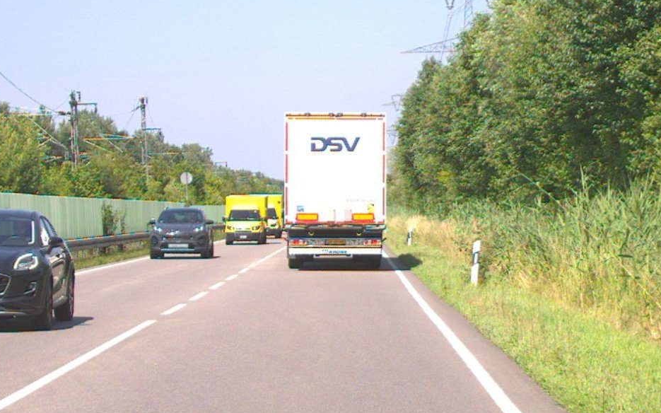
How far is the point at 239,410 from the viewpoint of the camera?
60.8ft

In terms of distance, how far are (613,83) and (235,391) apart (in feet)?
98.8

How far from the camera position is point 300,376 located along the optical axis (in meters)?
22.0

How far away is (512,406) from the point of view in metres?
18.8

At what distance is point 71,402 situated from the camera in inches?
752

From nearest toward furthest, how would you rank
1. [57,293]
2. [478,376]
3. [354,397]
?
[354,397]
[478,376]
[57,293]

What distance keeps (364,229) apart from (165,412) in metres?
45.3

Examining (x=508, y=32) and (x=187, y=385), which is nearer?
(x=187, y=385)

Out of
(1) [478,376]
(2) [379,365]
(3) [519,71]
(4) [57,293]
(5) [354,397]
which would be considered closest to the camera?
(5) [354,397]

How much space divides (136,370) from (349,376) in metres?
2.14

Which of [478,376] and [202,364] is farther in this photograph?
[202,364]

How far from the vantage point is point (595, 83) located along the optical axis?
184ft

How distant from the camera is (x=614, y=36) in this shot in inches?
1906

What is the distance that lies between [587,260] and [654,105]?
289 inches

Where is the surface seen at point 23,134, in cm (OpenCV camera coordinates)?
(-1002, -235, 7918)

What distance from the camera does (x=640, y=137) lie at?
181 ft

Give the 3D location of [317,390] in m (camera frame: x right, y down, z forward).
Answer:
(-0.11, 1.53, 20.20)

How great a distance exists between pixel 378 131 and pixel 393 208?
1.95 meters

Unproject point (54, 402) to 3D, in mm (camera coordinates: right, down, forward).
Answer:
(-2172, 1530, 19093)

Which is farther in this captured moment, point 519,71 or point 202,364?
point 519,71

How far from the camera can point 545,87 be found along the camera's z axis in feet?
228

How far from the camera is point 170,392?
65.8ft

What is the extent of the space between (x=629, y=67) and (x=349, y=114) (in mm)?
11535
